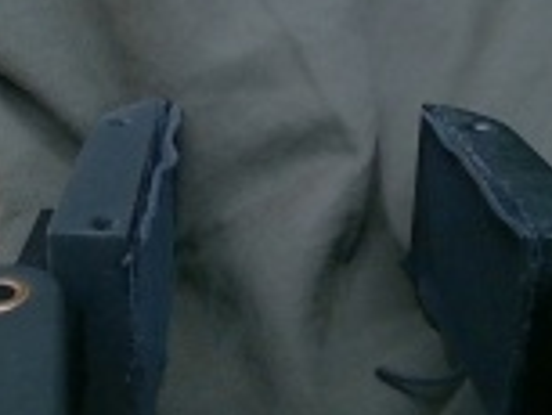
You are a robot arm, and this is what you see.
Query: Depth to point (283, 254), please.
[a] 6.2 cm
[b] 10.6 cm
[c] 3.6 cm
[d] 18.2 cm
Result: [b]
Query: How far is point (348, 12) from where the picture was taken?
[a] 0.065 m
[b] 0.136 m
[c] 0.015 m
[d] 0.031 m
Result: [b]
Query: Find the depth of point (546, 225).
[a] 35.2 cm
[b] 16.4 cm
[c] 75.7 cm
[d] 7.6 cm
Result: [d]
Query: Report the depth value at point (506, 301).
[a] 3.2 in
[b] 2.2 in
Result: [a]
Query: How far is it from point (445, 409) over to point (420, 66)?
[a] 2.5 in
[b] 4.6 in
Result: [a]
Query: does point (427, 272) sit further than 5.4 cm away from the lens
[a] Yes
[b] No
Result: [a]
